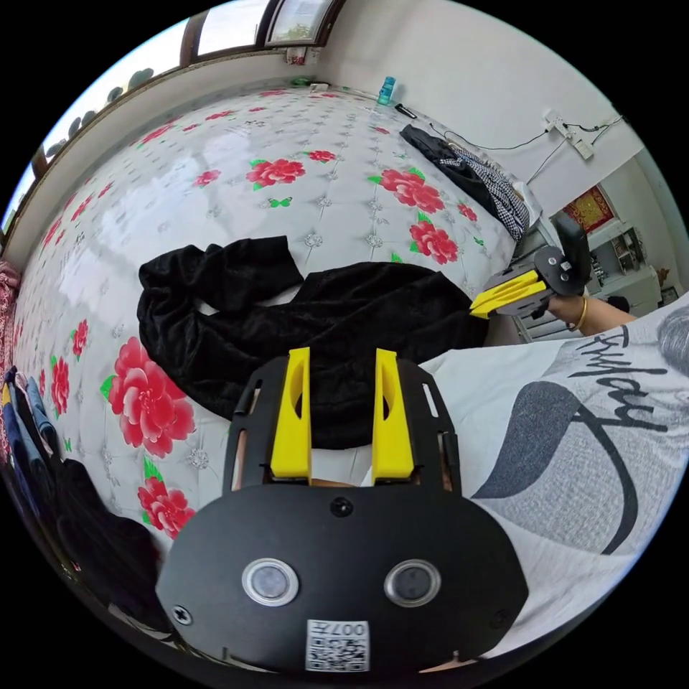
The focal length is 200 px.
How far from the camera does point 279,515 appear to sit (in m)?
0.042

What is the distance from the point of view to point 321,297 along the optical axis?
0.293 metres

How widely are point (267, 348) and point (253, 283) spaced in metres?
0.092

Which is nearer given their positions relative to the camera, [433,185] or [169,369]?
[169,369]

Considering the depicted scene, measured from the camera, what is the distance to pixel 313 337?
0.877 feet

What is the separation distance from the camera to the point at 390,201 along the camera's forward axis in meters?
0.393

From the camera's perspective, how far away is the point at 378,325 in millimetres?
292

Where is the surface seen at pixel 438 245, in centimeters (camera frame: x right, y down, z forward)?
(20.3, -23.0, 39.1)

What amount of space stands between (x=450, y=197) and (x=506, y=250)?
0.245m

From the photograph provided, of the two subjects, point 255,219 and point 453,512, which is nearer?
point 453,512

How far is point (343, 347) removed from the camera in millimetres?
277

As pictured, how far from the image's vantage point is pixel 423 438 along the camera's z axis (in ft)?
0.233

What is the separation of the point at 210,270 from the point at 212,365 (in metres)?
0.125

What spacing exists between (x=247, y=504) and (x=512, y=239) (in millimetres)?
905

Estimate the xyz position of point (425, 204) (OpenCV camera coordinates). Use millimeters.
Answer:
(200, -374, 421)

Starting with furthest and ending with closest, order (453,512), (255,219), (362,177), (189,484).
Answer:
(362,177), (255,219), (189,484), (453,512)

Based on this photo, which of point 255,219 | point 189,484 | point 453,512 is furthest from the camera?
point 255,219

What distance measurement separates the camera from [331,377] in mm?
265

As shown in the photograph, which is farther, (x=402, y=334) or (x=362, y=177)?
(x=362, y=177)

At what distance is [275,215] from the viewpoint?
12.38 inches

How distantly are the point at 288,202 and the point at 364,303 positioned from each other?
10.42 inches

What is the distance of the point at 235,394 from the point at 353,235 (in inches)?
12.97

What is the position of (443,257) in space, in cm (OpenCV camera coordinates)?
(20.9, -19.9, 38.5)
